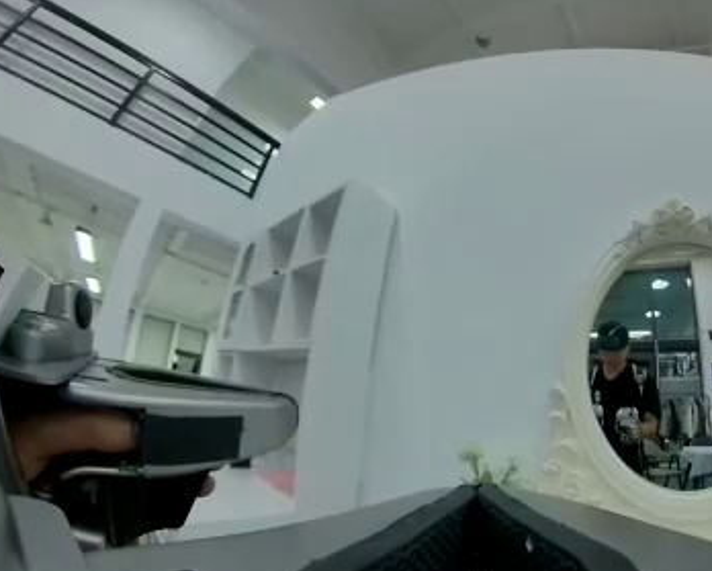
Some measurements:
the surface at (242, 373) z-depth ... 1.48 m
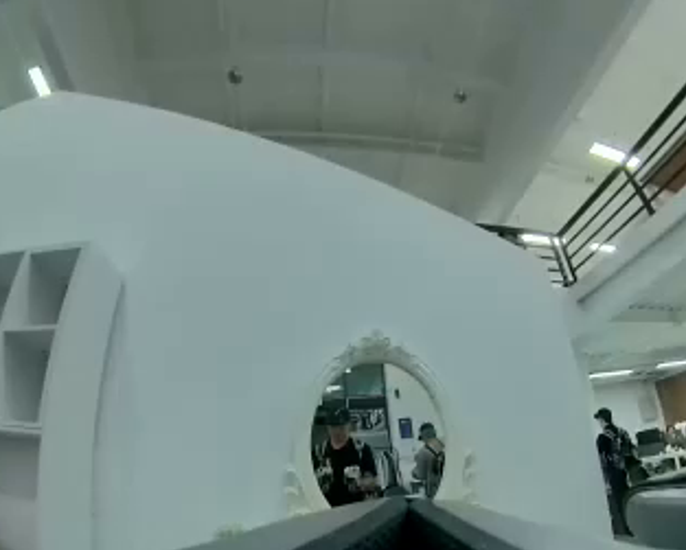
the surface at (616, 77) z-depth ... 3.52 m
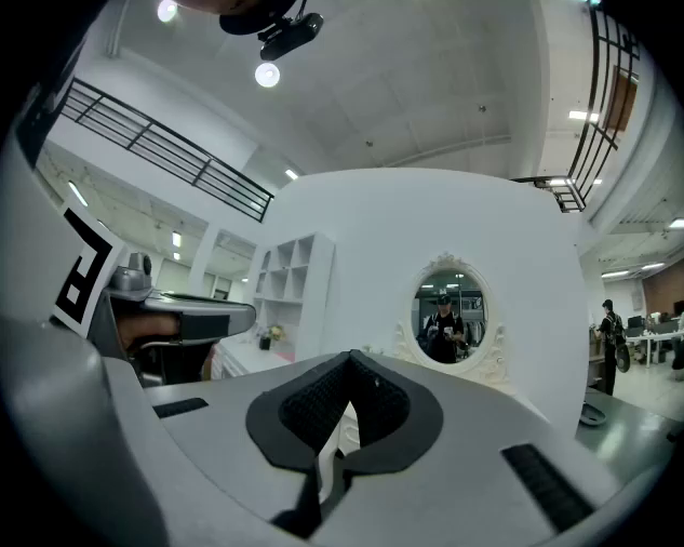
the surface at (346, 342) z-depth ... 1.19 m
